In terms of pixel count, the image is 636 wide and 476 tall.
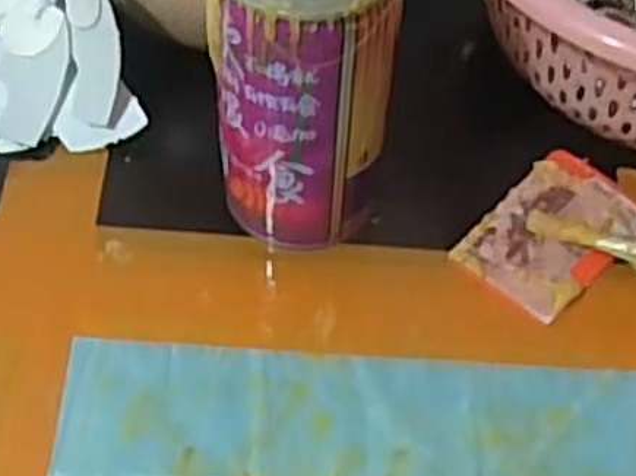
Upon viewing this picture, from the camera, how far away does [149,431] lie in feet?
1.113

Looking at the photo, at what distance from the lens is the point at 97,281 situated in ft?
1.239

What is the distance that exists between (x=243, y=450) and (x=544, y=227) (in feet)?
0.503

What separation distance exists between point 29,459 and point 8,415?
2.0cm

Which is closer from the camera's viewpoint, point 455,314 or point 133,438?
point 133,438

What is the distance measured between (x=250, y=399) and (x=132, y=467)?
5.0 cm

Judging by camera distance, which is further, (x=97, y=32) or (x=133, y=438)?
(x=97, y=32)

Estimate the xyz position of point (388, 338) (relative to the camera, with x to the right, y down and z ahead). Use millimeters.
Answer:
(27, 39, 369)

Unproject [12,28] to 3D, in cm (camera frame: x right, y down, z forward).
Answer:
(-13.9, -9.6, 43.0)

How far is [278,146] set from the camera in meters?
0.342

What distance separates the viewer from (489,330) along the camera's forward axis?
37.0cm

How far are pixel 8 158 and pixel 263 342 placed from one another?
147mm

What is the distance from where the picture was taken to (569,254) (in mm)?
388

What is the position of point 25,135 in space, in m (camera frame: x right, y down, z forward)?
(-0.129, -0.045, 0.415)

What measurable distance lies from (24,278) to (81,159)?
0.065m

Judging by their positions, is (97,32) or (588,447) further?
(97,32)

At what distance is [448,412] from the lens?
0.347 metres

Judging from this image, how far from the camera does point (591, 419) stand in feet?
1.146

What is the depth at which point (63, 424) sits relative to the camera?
34.0 cm

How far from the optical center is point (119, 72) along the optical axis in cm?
40.6

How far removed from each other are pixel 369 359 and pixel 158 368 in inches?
3.15
